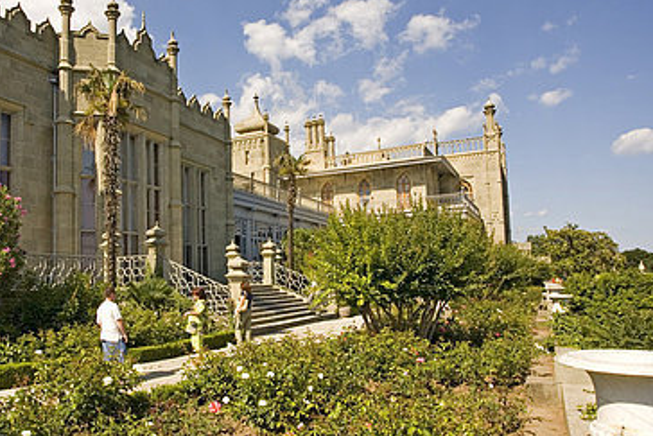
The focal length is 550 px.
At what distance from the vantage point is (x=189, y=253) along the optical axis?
1936cm

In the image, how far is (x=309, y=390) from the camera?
20.7 ft

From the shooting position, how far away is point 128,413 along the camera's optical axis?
5731 mm

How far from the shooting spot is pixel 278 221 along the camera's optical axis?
2874cm

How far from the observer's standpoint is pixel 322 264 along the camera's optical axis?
12.4 meters

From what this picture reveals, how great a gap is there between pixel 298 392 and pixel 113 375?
2.13 m

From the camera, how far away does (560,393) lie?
8.29 meters

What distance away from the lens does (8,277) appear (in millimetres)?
9855

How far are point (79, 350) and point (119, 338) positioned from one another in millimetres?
1839

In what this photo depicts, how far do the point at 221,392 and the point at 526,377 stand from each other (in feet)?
17.4

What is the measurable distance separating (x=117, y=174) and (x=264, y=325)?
18.6 feet

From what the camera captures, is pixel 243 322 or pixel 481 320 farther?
pixel 481 320

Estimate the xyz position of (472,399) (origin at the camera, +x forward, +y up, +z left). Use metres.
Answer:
(7.06, -2.22, -1.74)

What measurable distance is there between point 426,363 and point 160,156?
38.7 feet

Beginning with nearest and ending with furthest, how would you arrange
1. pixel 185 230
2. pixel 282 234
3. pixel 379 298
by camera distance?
1. pixel 379 298
2. pixel 185 230
3. pixel 282 234

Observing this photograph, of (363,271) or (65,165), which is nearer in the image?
(363,271)

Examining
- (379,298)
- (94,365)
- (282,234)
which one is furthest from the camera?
(282,234)

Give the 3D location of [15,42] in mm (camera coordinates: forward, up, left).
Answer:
(13398, 4585, 8086)

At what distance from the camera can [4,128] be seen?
13242 mm

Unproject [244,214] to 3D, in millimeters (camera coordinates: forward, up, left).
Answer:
(25279, 154, 3835)

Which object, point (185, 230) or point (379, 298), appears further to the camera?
point (185, 230)

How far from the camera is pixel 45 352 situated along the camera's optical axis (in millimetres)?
8861

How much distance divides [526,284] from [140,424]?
26.1 meters
